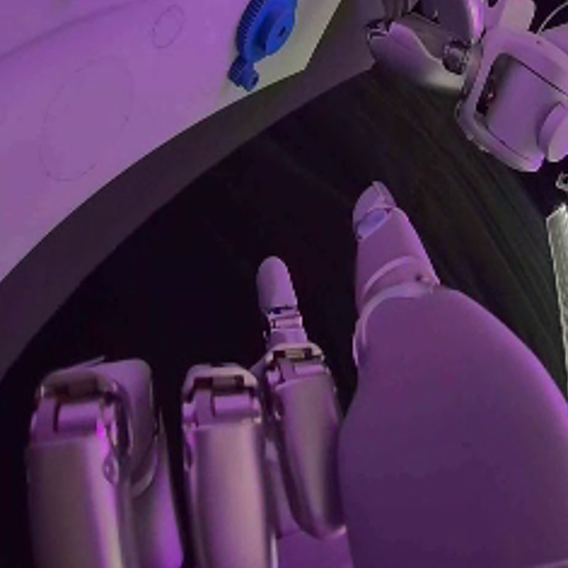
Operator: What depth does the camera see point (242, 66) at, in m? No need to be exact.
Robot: Depth: 0.26 metres.
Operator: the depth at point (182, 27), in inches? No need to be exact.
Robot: I'd say 7 inches.
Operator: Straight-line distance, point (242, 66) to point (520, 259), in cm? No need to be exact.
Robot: roughly 194 centimetres
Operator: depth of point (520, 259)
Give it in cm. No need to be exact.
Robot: About 159 centimetres.
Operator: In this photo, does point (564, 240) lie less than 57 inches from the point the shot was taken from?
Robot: No
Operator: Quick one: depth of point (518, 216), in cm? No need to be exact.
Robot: Roughly 184 centimetres from the viewpoint.
